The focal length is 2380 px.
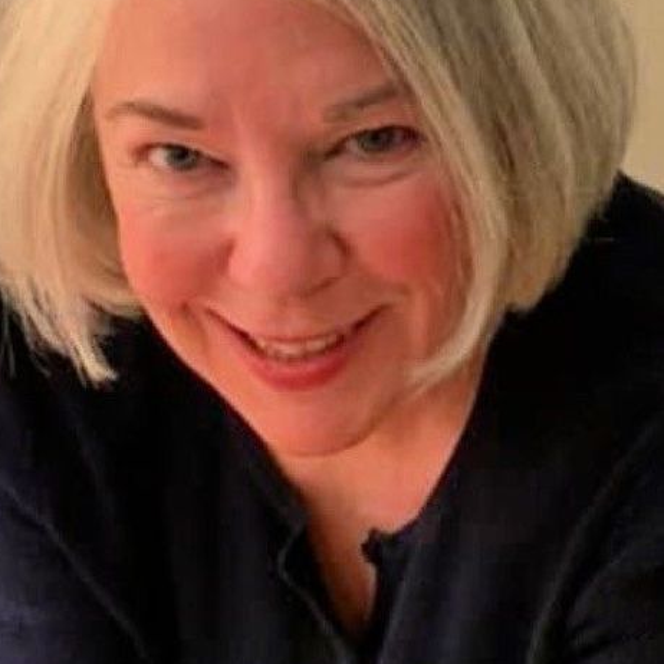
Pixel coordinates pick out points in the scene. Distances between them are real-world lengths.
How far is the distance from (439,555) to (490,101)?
0.25m

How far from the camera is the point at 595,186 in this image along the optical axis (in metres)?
1.00

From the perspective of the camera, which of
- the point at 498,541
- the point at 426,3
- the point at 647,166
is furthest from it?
the point at 647,166

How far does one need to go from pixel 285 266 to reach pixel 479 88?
0.10 m

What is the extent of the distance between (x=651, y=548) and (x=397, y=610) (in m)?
0.14

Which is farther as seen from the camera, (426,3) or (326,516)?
(326,516)

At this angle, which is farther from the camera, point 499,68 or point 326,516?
point 326,516

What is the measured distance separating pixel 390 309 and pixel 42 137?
0.16m

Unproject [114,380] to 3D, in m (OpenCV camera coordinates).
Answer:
(-0.10, 0.02, 1.12)

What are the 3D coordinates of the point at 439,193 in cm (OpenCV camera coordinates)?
(4, -5, 94)

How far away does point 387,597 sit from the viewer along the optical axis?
3.65 ft

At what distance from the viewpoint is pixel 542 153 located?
0.95 meters

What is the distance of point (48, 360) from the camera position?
1.12m

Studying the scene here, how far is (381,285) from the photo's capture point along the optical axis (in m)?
0.97

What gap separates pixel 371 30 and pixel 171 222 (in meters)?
0.13

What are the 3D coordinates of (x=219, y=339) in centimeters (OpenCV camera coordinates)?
(-5, 0, 102)

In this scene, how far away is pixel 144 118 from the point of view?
95 centimetres

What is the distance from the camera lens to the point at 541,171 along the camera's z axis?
96cm

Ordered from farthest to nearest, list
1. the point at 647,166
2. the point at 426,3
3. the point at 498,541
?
the point at 647,166
the point at 498,541
the point at 426,3

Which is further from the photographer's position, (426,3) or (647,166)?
(647,166)

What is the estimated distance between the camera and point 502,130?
939mm

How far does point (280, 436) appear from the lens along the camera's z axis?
103cm

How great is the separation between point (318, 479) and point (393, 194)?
233 mm
